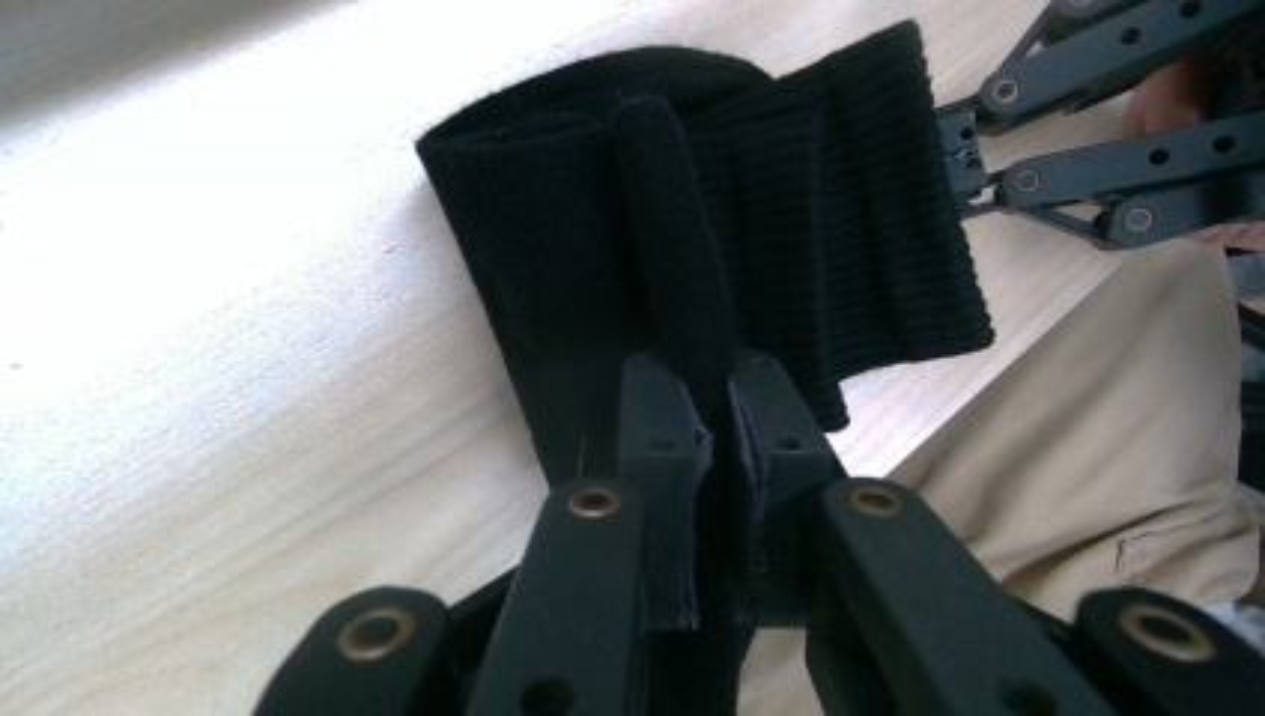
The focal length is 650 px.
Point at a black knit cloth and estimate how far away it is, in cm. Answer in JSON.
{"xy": [699, 210], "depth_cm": 9.2}
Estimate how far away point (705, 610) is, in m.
0.09
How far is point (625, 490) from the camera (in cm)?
7.3
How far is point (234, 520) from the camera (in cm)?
13.2
